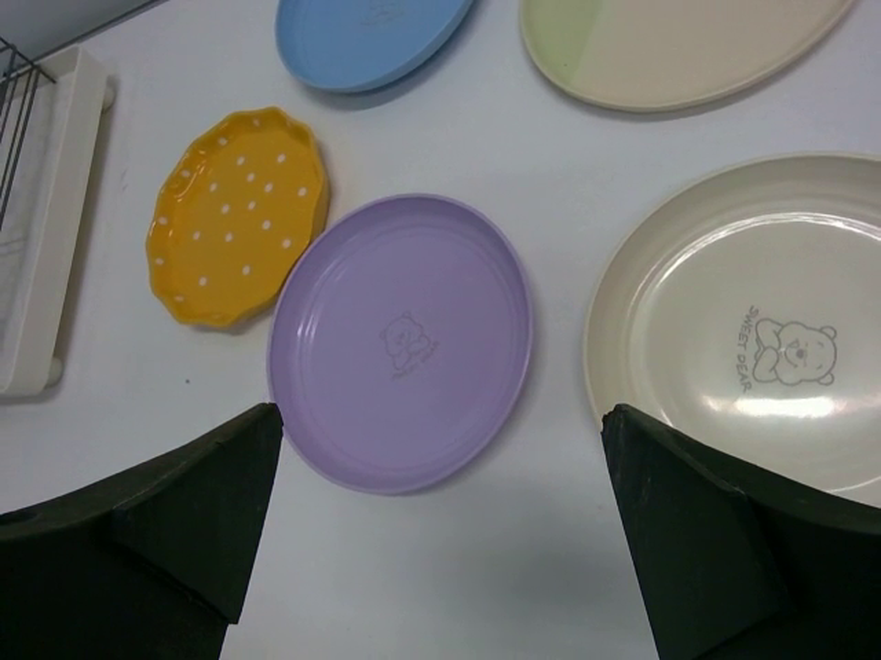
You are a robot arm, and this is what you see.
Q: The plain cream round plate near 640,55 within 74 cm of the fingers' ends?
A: yes
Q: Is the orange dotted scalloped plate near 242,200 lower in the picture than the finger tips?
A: No.
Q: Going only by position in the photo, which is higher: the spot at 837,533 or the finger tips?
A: In the photo, the finger tips appear higher than the spot at 837,533.
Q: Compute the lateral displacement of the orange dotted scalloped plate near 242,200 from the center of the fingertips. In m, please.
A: Estimate: 0.174 m left.
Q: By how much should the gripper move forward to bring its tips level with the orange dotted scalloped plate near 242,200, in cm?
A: 31.5 cm.
